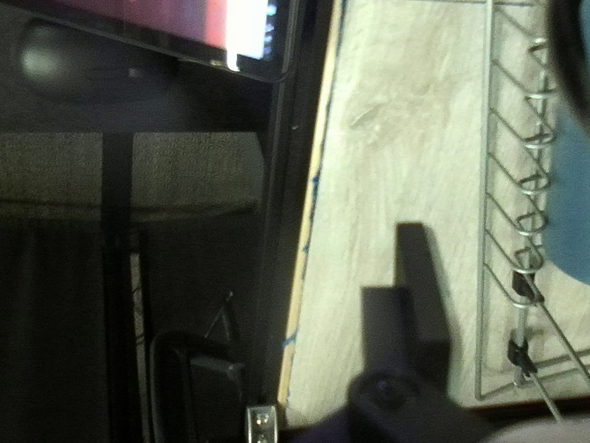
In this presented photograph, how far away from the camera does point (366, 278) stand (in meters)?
0.445

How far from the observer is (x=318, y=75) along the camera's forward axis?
0.364 meters

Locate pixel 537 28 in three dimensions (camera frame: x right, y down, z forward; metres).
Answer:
(0.121, -0.096, 0.366)

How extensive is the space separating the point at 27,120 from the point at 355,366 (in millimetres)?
315

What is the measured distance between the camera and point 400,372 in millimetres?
112

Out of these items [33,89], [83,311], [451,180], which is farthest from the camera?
[83,311]

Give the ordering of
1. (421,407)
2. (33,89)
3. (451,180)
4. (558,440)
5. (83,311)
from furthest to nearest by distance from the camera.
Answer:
(83,311)
(33,89)
(451,180)
(421,407)
(558,440)

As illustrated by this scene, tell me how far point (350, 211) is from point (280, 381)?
141 millimetres

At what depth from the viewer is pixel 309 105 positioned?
37.3cm

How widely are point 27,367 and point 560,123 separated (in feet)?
3.068

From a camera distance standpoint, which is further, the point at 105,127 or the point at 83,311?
the point at 83,311

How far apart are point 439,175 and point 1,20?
32.7 cm

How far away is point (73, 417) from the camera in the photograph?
3.381ft

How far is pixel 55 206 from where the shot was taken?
1422 mm

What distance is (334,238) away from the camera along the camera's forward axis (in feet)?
1.385

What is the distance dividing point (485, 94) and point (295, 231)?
0.417ft

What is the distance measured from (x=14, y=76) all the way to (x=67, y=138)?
81.7 cm

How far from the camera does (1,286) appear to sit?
48.20 inches

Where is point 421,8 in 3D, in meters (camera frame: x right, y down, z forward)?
(0.059, -0.100, 0.348)

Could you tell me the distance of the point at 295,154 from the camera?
15.37 inches

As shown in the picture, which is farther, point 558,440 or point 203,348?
point 203,348

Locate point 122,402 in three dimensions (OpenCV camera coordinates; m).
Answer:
(-0.243, 0.257, 1.062)

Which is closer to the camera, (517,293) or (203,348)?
(517,293)
